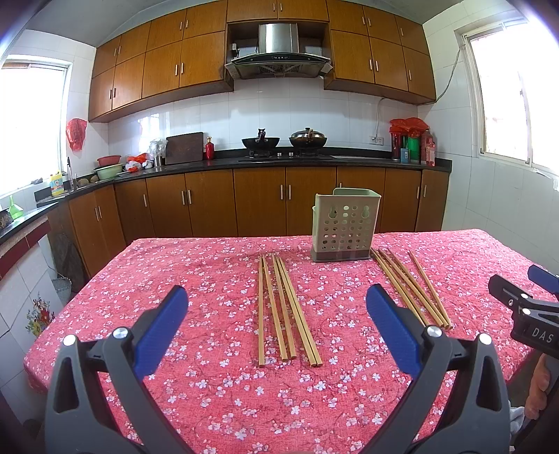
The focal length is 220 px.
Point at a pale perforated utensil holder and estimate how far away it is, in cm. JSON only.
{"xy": [344, 216], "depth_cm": 40.6}
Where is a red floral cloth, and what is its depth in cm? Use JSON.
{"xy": [208, 385], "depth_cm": 18.2}
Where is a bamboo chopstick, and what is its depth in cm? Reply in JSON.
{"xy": [274, 261], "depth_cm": 44.2}
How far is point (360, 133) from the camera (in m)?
1.945
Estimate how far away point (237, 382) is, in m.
0.190
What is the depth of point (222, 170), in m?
1.503
